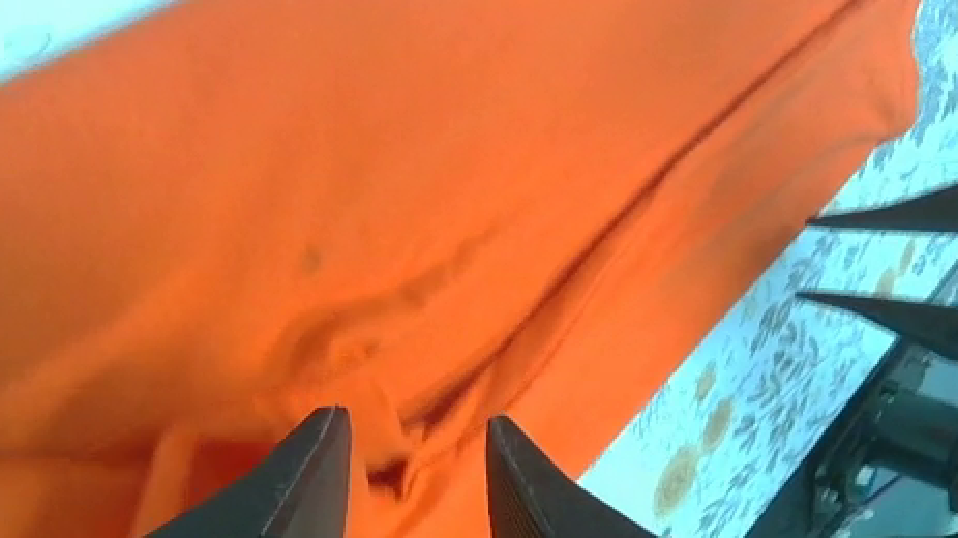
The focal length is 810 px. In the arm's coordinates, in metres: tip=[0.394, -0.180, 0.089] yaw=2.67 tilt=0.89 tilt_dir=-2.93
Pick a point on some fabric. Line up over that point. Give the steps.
Fabric: pixel (450, 168)
Going straight down, the gripper lands at: (212, 329)
Gap right in the image ~ 0.080 m
Gap up in the image ~ 0.030 m
Image right, in the arm's axes = (cos(yaw), sin(yaw)) = (cos(2.67), sin(2.67)) = (-0.891, 0.454)
Image up, in the arm's axes = (-sin(yaw), cos(yaw)) = (-0.454, -0.891)
Move = gap right * image right + gap up * image up = 0.080 * (-0.891, 0.454) + 0.030 * (-0.454, -0.891) = (-0.085, 0.010) m
New position = tip + move = (0.394, -0.180) + (-0.085, 0.010) = (0.309, -0.170) m
Distance to move = sqrt((-0.085)**2 + 0.010**2) = 0.086 m
Lined up already (within 0.02 m)? 0.086 >= 0.02, so no
